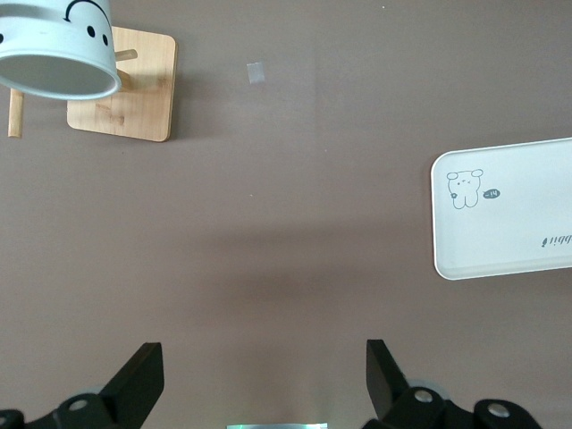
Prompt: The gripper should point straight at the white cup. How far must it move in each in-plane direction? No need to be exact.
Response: left: 7in, then up: 7in

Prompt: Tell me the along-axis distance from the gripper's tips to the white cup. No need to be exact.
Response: 4in

